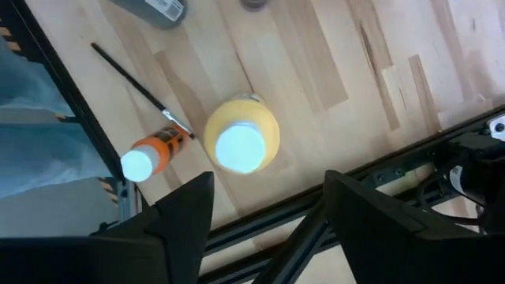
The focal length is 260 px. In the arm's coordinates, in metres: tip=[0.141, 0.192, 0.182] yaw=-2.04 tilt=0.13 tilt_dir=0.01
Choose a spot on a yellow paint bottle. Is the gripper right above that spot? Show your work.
Yellow paint bottle: at (241, 136)
Going straight down, the gripper lands at: (273, 149)
Gap right in the image ~ -0.018 m
Gap up in the image ~ 0.012 m
Image right, in the arm's axes = (cos(yaw), sin(yaw)) = (cos(-2.04), sin(-2.04)) = (-0.452, -0.892)
Image up, in the arm's axes = (-sin(yaw), cos(yaw)) = (0.892, -0.452)
Move = gap right * image right + gap up * image up = -0.018 * (-0.452, -0.892) + 0.012 * (0.892, -0.452) = (0.019, 0.011) m
Target = tip + move = (0.141, 0.192) + (0.019, 0.011) = (0.160, 0.203) m
Distance to move = sqrt(0.019**2 + 0.011**2) = 0.022 m
Lined up (within 0.02 m)? 0.022 >= 0.02, so no
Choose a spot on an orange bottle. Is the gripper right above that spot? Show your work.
Orange bottle: at (144, 161)
Going straight down, the gripper lands at: (273, 149)
Gap right in the image ~ -0.103 m
Gap up in the image ~ -0.023 m
Image right, in the arm's axes = (cos(yaw), sin(yaw)) = (cos(-2.04), sin(-2.04)) = (-0.452, -0.892)
Image up, in the arm's axes = (-sin(yaw), cos(yaw)) = (0.892, -0.452)
Move = gap right * image right + gap up * image up = -0.103 * (-0.452, -0.892) + (-0.023) * (0.892, -0.452) = (0.026, 0.102) m
Target = tip + move = (0.141, 0.192) + (0.026, 0.102) = (0.167, 0.294) m
Distance to move = sqrt(0.026**2 + 0.102**2) = 0.105 m
Lined up (within 0.02 m)? 0.105 >= 0.02, so no
